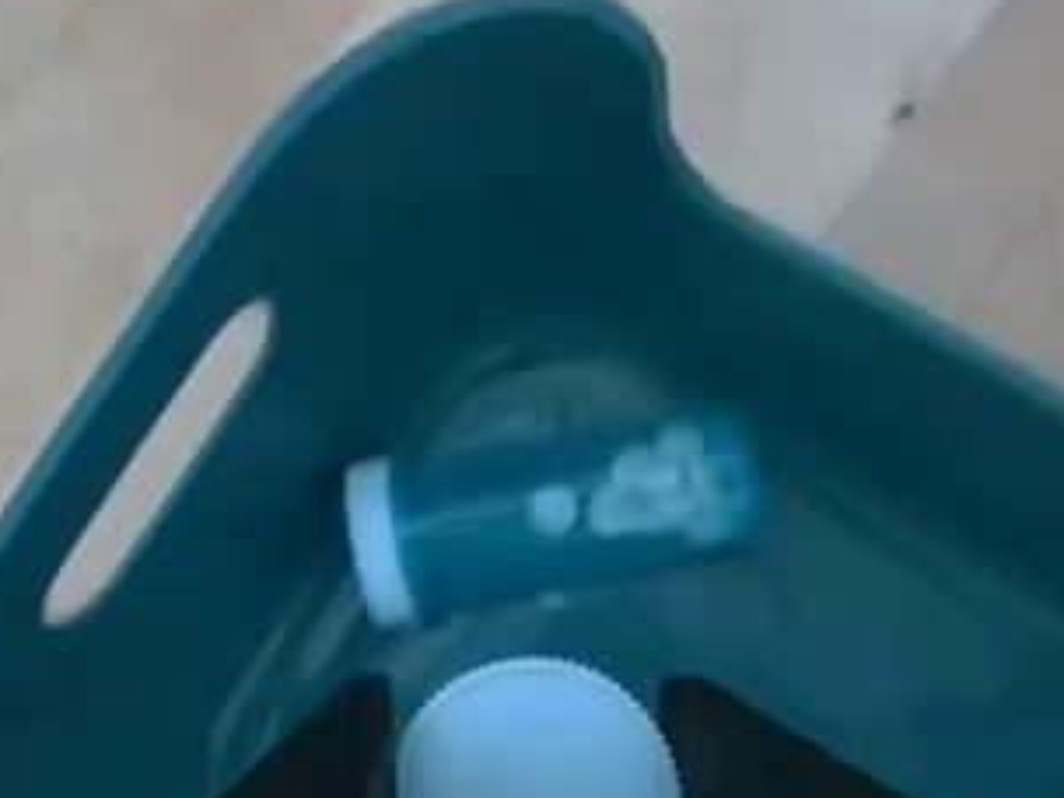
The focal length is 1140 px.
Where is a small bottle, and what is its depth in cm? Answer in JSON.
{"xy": [488, 526], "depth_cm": 17.3}
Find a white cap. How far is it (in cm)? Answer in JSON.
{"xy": [537, 775], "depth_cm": 9.8}
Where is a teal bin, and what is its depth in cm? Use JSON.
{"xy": [1020, 614], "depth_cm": 18.2}
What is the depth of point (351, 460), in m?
0.187
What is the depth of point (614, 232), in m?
0.159
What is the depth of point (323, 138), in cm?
12.6
